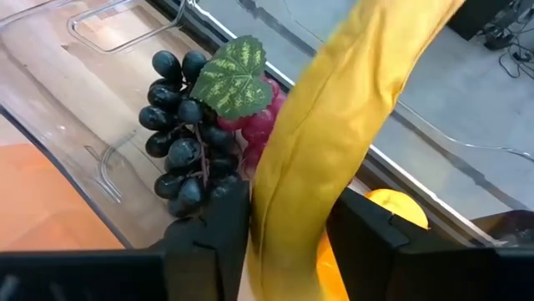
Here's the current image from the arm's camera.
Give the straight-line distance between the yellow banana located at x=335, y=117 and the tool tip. 4.3 cm
